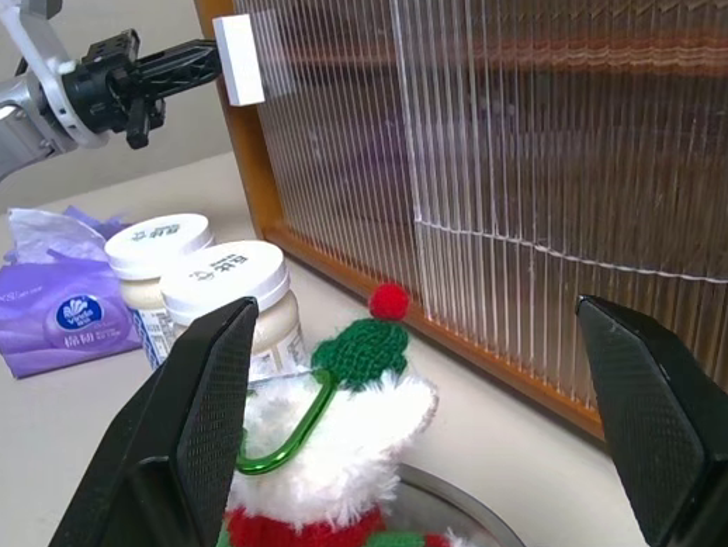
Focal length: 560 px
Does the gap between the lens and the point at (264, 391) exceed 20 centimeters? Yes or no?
No.

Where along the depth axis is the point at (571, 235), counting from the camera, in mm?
213 millimeters.

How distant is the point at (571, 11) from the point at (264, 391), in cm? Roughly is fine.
16 centimeters.

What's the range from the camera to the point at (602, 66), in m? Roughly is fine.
0.18 meters.

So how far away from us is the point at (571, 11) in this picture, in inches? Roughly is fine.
7 inches.

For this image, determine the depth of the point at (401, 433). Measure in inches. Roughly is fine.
6 inches.

